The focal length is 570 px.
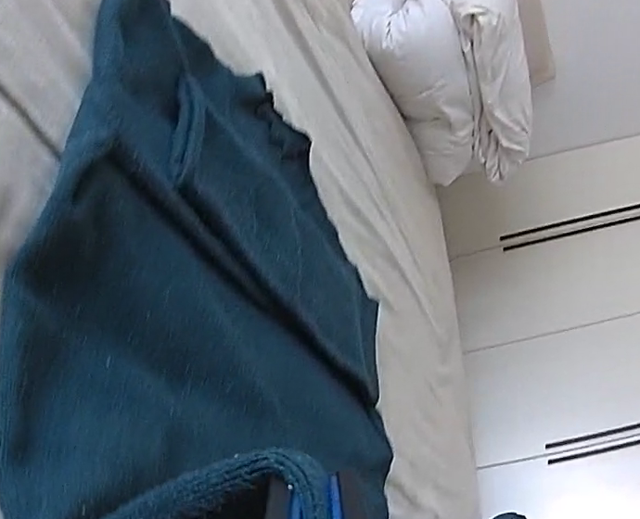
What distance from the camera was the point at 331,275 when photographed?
0.548 meters

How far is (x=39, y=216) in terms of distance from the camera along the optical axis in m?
0.226

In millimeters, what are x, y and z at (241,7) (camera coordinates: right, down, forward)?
(-84, -282, 584)

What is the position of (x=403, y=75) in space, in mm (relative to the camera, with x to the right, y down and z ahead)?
(221, -492, 1443)

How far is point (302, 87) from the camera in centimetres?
72.6

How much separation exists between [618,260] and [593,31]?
0.992 m

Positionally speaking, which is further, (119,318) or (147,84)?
(147,84)

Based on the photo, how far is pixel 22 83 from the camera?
0.760ft

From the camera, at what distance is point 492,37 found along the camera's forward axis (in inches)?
53.52

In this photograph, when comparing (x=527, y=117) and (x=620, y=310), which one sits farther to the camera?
(x=620, y=310)

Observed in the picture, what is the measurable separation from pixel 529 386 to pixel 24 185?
206.5cm

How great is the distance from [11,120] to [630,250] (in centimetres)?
241.8

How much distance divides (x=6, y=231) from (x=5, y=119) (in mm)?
53

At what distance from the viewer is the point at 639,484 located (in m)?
1.618

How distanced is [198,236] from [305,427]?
17.0 centimetres

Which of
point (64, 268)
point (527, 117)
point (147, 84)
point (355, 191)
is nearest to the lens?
point (64, 268)

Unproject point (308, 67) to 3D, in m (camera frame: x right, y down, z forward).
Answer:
(-0.016, -0.280, 0.789)

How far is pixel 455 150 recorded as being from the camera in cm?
162.8

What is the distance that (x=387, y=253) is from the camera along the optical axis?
2.915 ft

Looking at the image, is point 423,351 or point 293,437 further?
point 423,351

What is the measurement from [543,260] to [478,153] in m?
0.873

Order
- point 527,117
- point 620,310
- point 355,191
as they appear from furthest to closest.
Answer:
point 620,310
point 527,117
point 355,191

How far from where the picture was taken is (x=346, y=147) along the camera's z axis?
2.802 ft
